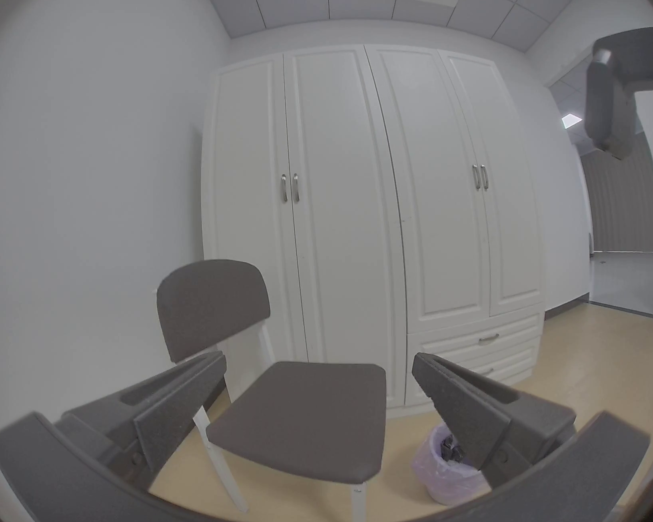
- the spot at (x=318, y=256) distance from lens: 30.1 inches
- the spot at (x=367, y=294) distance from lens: 30.3 inches
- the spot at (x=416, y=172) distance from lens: 28.9 inches
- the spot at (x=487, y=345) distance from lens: 30.1 inches
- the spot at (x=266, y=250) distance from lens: 30.3 inches
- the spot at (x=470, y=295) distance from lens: 29.8 inches
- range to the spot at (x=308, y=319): 30.8 inches
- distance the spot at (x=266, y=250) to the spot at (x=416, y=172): 25.9 inches
